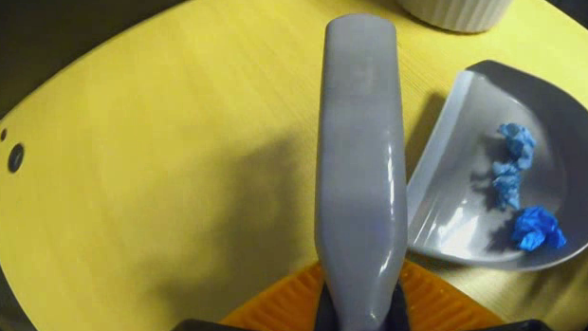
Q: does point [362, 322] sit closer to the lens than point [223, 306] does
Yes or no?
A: Yes.
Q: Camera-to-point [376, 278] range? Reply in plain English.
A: Depth: 0.10m.
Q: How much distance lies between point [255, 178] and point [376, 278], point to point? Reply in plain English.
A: Just about 0.17m.
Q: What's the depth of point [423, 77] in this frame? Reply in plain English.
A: Somewhere near 0.28m.
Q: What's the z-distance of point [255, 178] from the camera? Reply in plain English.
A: Around 0.26m.
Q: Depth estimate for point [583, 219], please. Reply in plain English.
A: 0.16m, roughly.
